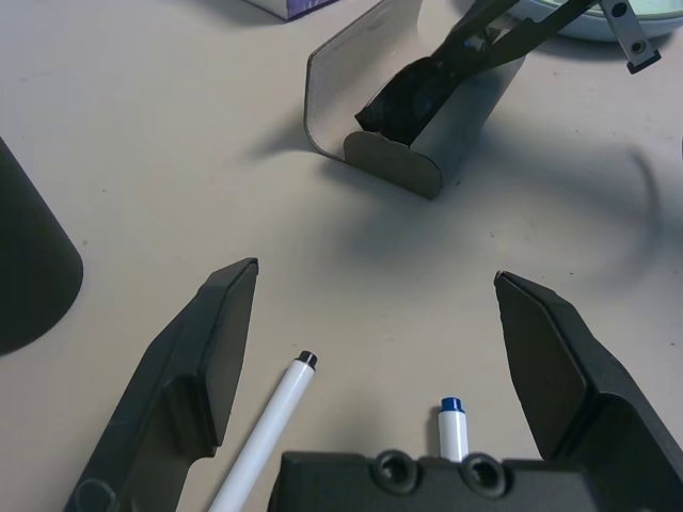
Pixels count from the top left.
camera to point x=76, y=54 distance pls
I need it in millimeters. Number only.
319
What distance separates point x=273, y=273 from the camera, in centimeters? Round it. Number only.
21
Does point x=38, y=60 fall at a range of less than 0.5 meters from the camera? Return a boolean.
true
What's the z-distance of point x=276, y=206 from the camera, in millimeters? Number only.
230
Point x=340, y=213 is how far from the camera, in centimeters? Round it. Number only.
23
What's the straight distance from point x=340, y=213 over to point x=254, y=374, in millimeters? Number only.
96
